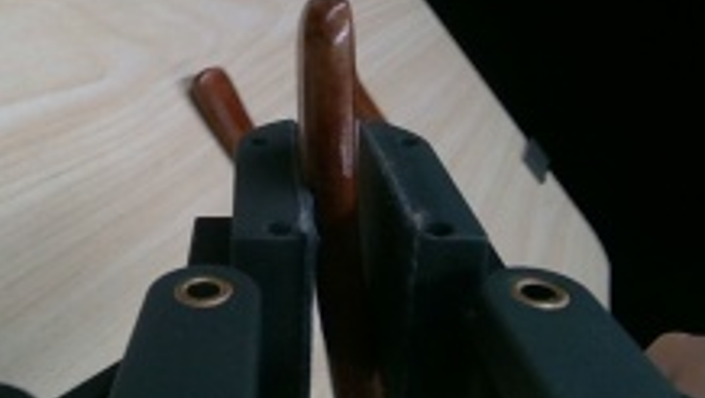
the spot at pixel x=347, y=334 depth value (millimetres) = 90
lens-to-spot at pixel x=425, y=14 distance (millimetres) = 471
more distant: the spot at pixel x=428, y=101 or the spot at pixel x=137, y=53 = spot at pixel x=428, y=101
